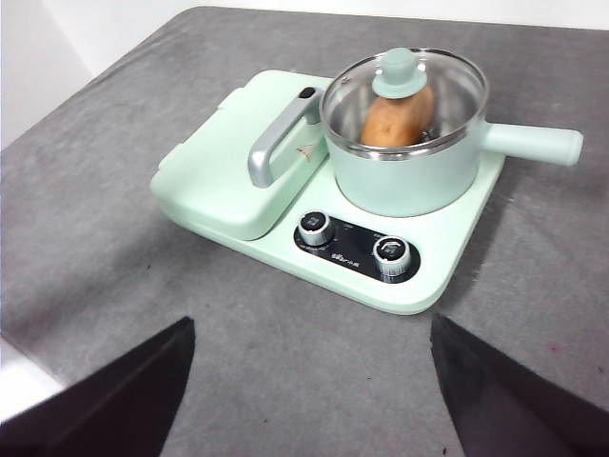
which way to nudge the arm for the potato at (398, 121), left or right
right

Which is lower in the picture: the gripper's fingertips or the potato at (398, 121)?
The gripper's fingertips.

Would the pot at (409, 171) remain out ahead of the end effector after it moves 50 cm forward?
No.

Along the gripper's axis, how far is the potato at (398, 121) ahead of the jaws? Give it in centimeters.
31.4

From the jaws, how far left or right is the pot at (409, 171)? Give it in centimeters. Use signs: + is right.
8.7

